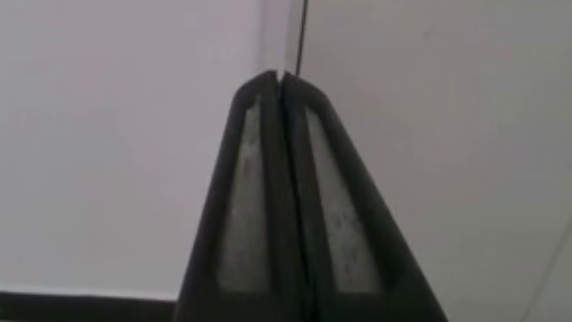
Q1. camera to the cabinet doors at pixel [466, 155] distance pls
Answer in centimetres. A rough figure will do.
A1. 46

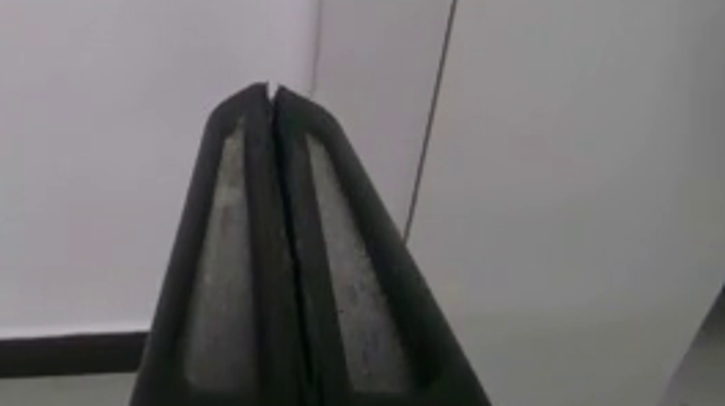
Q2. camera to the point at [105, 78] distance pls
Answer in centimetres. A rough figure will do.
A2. 69

